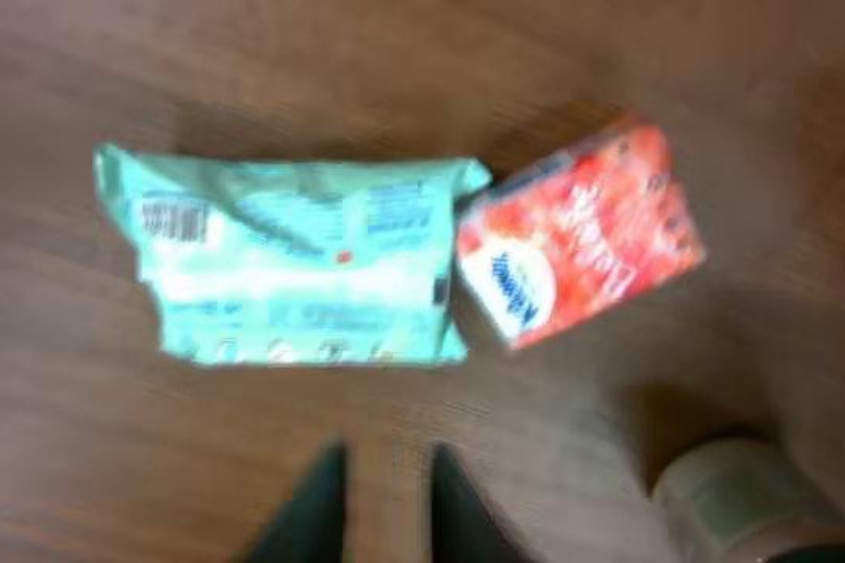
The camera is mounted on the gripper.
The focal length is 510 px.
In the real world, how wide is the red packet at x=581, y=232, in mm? 72
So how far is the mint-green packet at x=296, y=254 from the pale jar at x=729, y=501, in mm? 203
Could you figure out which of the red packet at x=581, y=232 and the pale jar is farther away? pale jar
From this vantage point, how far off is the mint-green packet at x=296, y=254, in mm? 161
